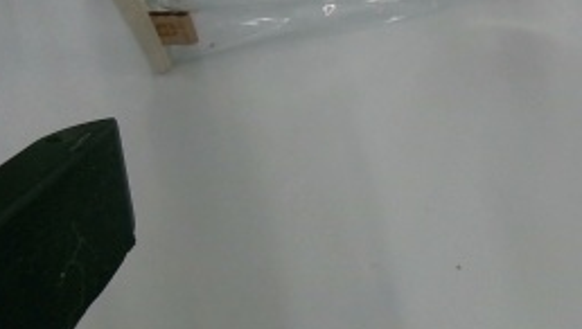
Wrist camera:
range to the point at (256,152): 267 mm
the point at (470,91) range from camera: 257 mm
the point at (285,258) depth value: 264 mm
